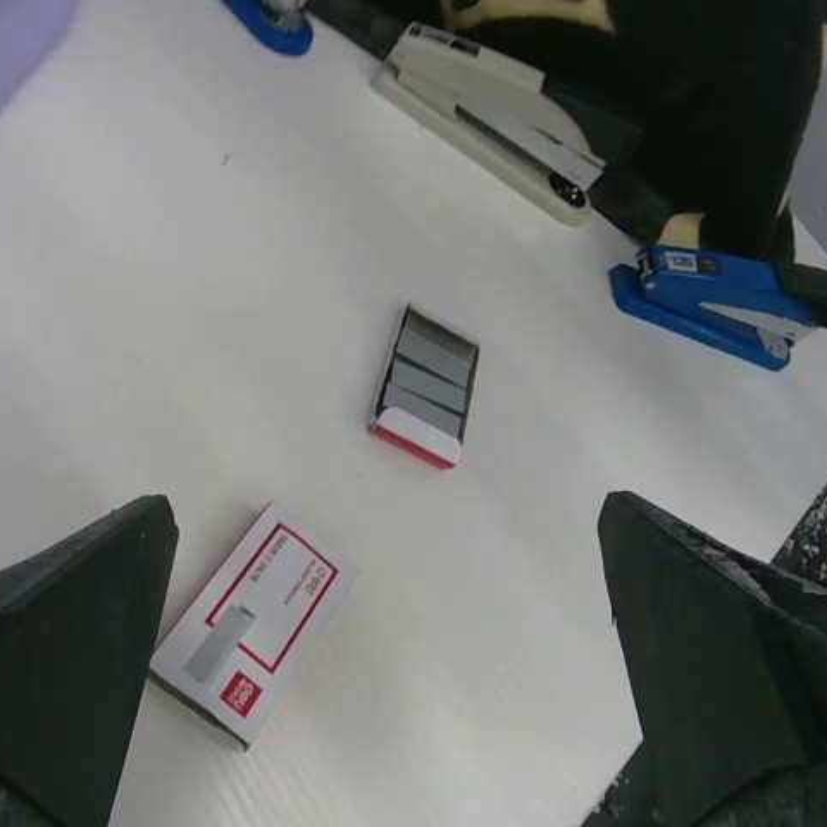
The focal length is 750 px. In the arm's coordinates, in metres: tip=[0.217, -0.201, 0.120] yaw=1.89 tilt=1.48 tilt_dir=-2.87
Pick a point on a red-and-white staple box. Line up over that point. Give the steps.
Red-and-white staple box: at (252, 621)
Spot straight below the gripper: (238, 644)
Offset right in the picture ≈ 0.004 m
Offset up in the picture ≈ 0.008 m
Picture right, in the arm's axes = (cos(yaw), sin(yaw)) = (cos(1.89), sin(1.89)) = (-0.314, 0.949)
Picture up, in the arm's axes = (-sin(yaw), cos(yaw)) = (-0.949, -0.314)
Move = offset right · picture right + offset up · picture up = 0.004 · (-0.314, 0.949) + 0.008 · (-0.949, -0.314) = (-0.009, 0.001) m
Goal = tip + move = (0.217, -0.201) + (-0.009, 0.001) = (0.208, -0.200) m
Distance to move = √((-0.009)² + 0.001²) = 0.009 m
Lined up already (within 0.02 m)? 0.009 < 0.02, so yes
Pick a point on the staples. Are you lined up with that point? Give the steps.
Staples: at (424, 383)
Spot straight below the gripper: (238, 644)
Offset right in the picture ≈ 0.070 m
Offset up in the picture ≈ 0.121 m
Picture right, in the arm's axes = (cos(yaw), sin(yaw)) = (cos(1.89), sin(1.89)) = (-0.314, 0.949)
Picture up, in the arm's axes = (-sin(yaw), cos(yaw)) = (-0.949, -0.314)
Move = offset right · picture right + offset up · picture up = 0.070 · (-0.314, 0.949) + 0.121 · (-0.949, -0.314) = (-0.137, 0.028) m
Goal = tip + move = (0.217, -0.201) + (-0.137, 0.028) = (0.080, -0.173) m
Distance to move = √((-0.137)² + 0.028²) = 0.140 m
Lined up (within 0.02 m)? 0.140 ≥ 0.02, so no
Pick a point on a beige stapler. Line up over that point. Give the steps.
Beige stapler: at (490, 121)
Spot straight below the gripper: (238, 644)
Offset right in the picture ≈ 0.110 m
Offset up in the picture ≈ 0.309 m
Picture right, in the arm's axes = (cos(yaw), sin(yaw)) = (cos(1.89), sin(1.89)) = (-0.314, 0.949)
Picture up, in the arm's axes = (-sin(yaw), cos(yaw)) = (-0.949, -0.314)
Move = offset right · picture right + offset up · picture up = 0.110 · (-0.314, 0.949) + 0.309 · (-0.949, -0.314) = (-0.328, 0.007) m
Goal = tip + move = (0.217, -0.201) + (-0.328, 0.007) = (-0.111, -0.194) m
Distance to move = √((-0.328)² + 0.007²) = 0.328 m
Lined up already (within 0.02 m)? 0.328 ≥ 0.02, so no
